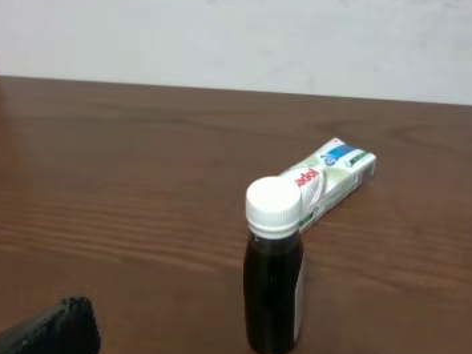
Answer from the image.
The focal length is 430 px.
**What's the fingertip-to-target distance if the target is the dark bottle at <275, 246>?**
139 millimeters.

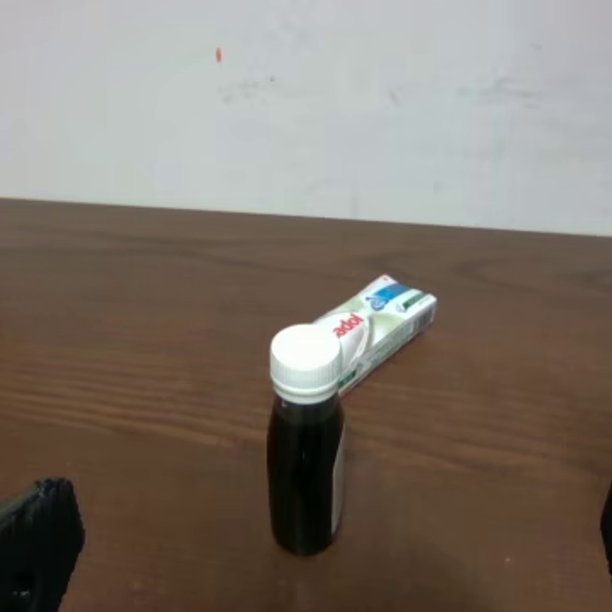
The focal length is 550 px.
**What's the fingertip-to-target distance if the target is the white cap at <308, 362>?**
132 millimeters.

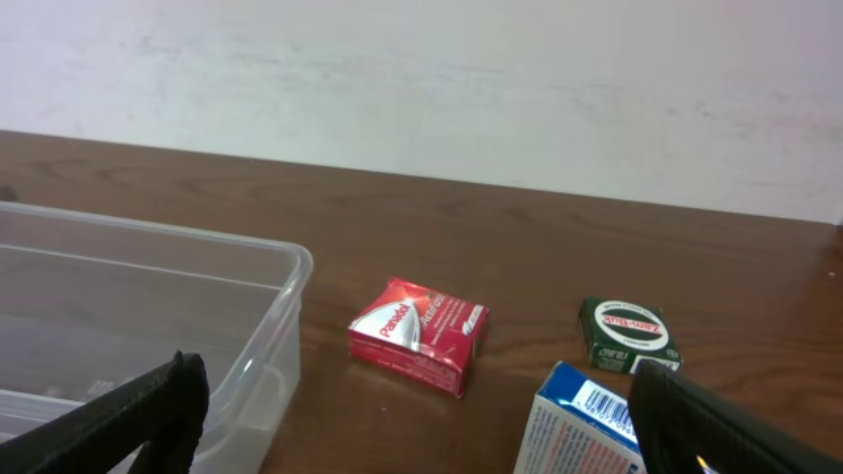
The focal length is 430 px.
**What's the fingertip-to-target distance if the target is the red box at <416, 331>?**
207 millimeters.

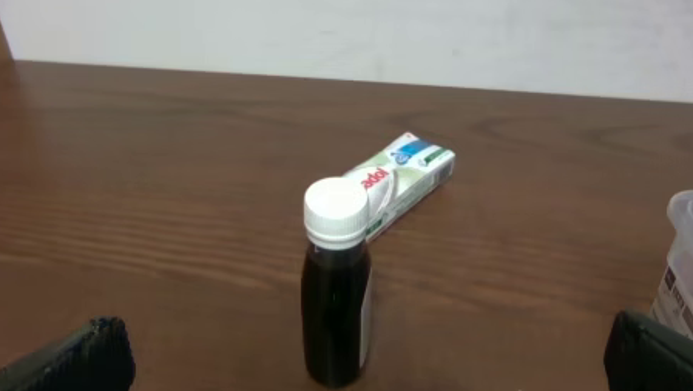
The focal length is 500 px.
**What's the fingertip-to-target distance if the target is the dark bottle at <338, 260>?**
139 millimeters.

